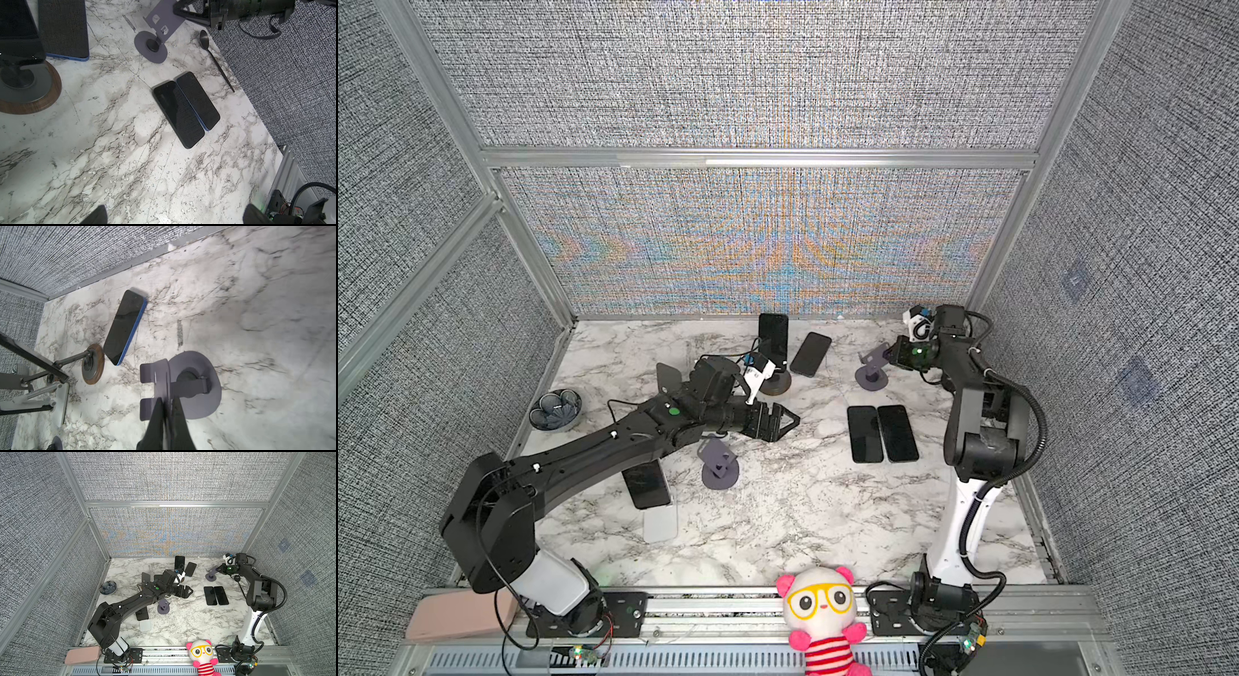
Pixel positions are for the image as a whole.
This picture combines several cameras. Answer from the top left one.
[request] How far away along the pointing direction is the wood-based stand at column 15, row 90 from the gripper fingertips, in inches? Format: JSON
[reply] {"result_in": 5.6}
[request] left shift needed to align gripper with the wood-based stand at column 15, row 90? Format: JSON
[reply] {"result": true}
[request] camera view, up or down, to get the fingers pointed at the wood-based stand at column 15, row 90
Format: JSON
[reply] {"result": "up"}
